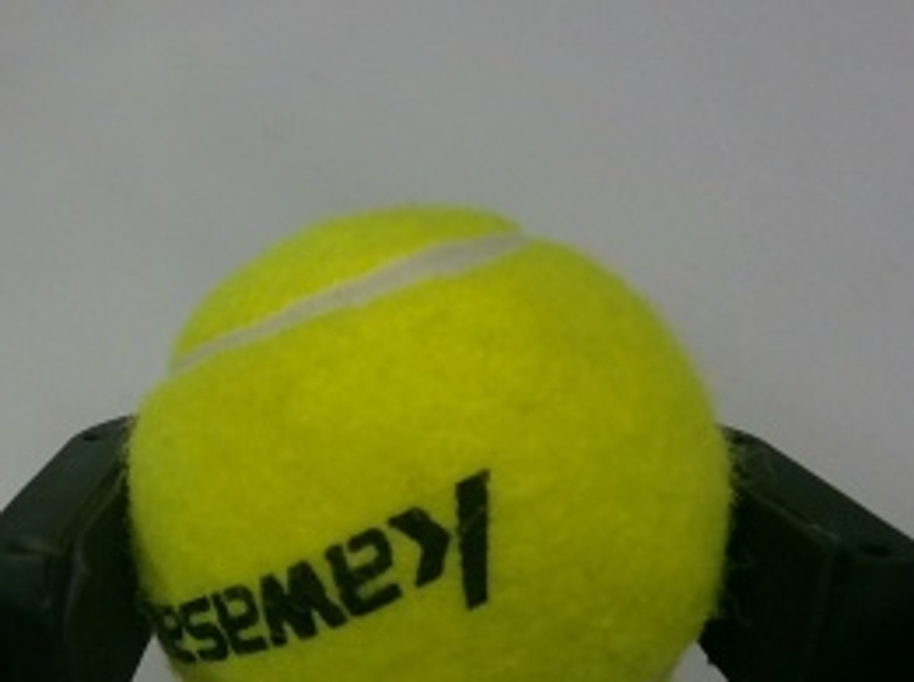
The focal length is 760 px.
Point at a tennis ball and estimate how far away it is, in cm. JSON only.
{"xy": [432, 456], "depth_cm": 6.4}
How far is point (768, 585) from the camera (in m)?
0.078
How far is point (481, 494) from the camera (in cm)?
6.4
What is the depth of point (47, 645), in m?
0.067
